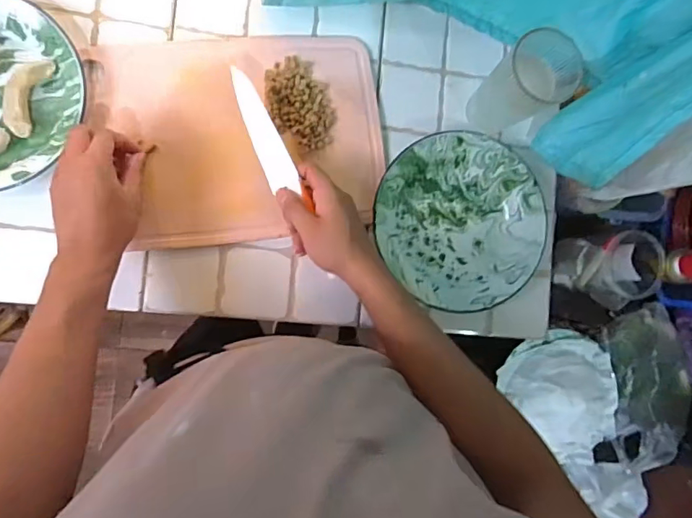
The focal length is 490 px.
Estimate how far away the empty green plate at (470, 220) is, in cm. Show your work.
Edge pixels: (460, 130), (460, 312)
Real size ≈ 22.5 cm
Size in the image = 312 − 130 = 182 px
Distance from the camera = focal length × real size / size in the image = 490 × 22.5 / 182 = 60.6 cm
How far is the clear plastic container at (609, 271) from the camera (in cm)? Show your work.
Edge pixels: (553, 269), (662, 269)
Real size ≈ 17.3 cm
Size in the image = 662 − 553 = 109 px
Distance from the camera = focal length × real size / size in the image = 490 × 17.3 / 109 = 77.8 cm
